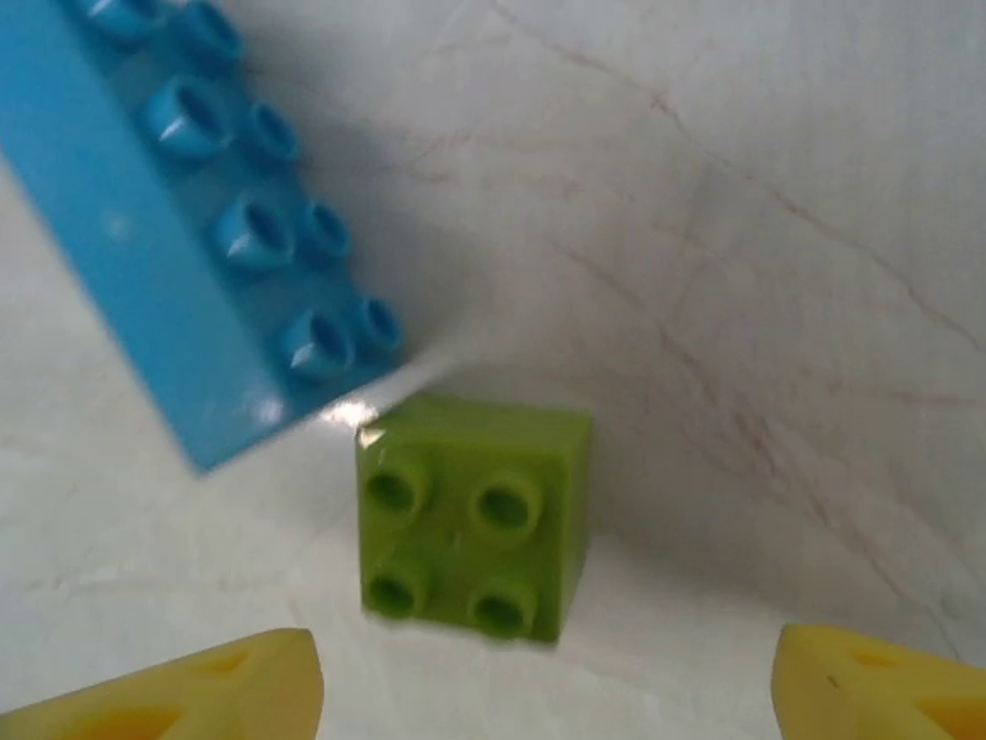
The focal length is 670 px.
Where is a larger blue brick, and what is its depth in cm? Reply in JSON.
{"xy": [158, 170], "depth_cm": 7.9}
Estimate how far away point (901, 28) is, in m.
0.083
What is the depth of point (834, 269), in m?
0.092
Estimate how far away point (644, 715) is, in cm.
11.9
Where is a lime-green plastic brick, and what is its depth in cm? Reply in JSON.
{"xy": [470, 484], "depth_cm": 9.3}
